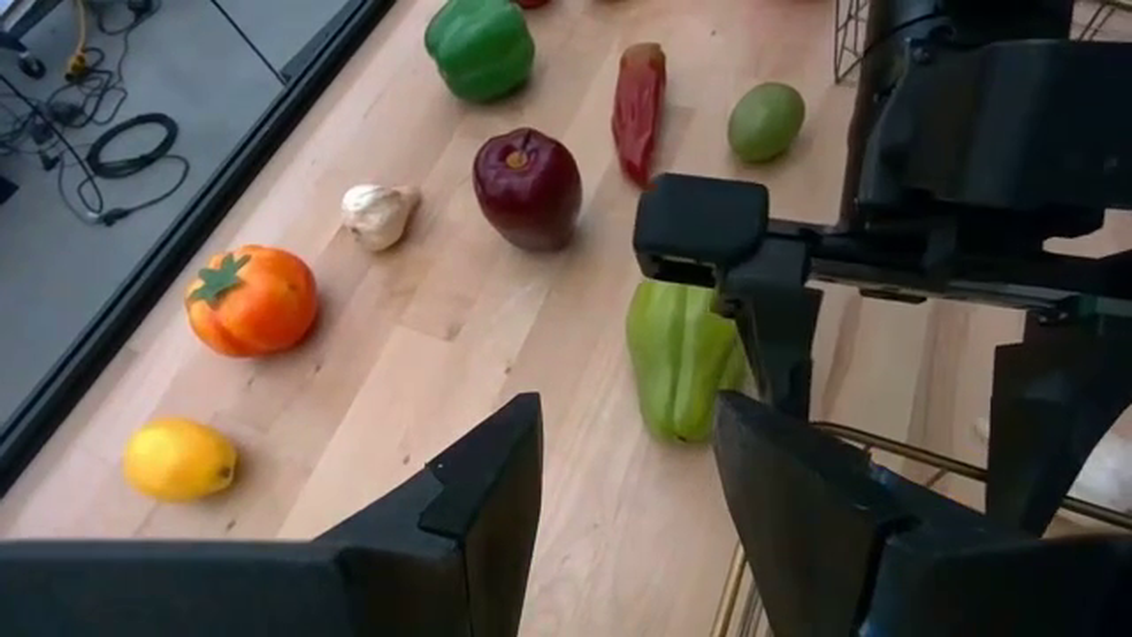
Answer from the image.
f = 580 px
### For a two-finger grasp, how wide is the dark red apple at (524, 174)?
around 6.9 centimetres

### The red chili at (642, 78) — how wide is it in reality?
around 3.5 centimetres

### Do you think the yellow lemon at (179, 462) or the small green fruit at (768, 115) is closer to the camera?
the yellow lemon

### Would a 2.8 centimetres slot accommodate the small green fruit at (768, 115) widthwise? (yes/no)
no

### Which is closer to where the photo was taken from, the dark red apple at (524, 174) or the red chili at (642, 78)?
the dark red apple

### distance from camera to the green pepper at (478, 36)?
around 45.0 centimetres

